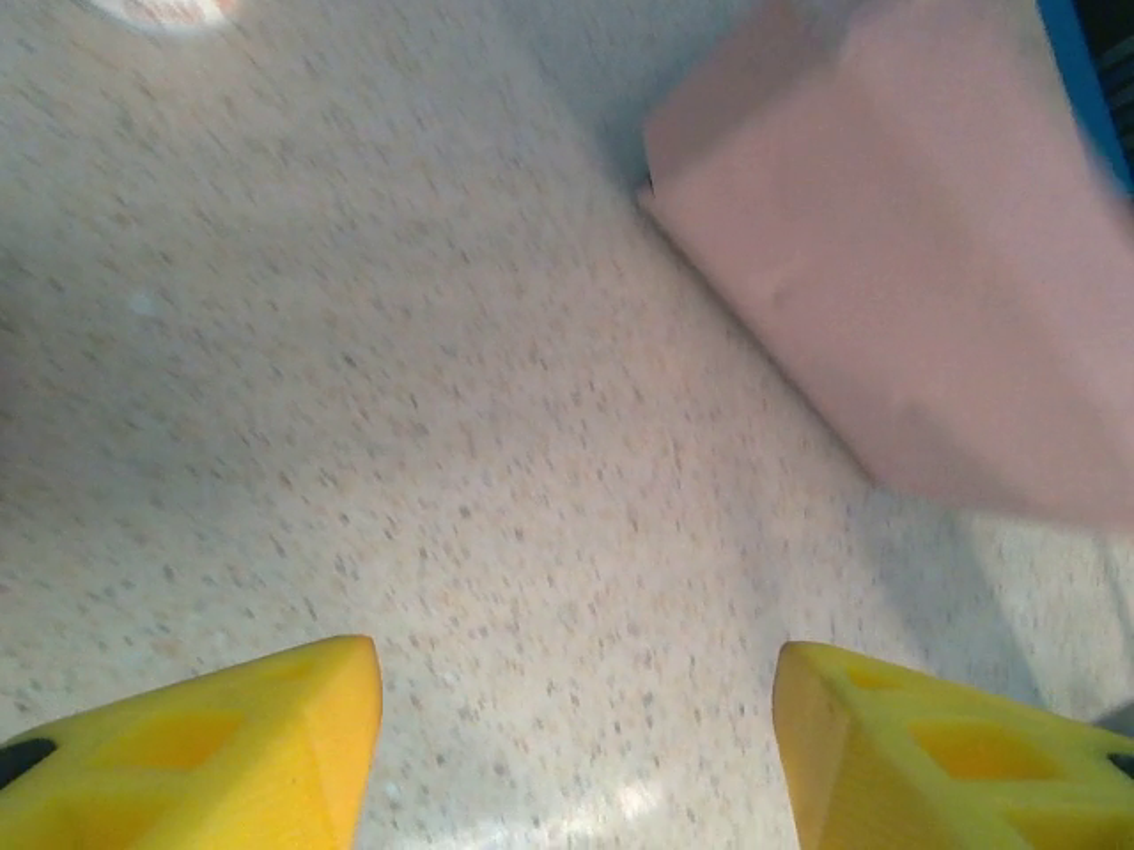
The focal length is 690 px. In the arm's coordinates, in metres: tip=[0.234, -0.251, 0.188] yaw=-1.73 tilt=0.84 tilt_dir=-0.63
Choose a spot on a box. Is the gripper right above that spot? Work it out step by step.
Box: at (904, 266)
Spot straight below the gripper: (360, 629)
Gap right in the picture ≈ 0.155 m
Gap up in the picture ≈ 0.123 m
Picture right, in the arm's axes = (cos(yaw), sin(yaw)) = (cos(-1.73), sin(-1.73)) = (-0.159, -0.987)
Picture up, in the arm's axes = (-sin(yaw), cos(yaw)) = (0.987, -0.159)
Move = gap right × picture right + gap up × picture up = 0.155 × (-0.159, -0.987) + 0.123 × (0.987, -0.159) = (0.097, -0.173) m
Target = tip + move = (0.234, -0.251) + (0.097, -0.173) = (0.331, -0.424) m
Distance to move = √(0.097² + (-0.173)²) = 0.198 m
Lined up (within 0.02 m)? 0.198 ≥ 0.02, so no
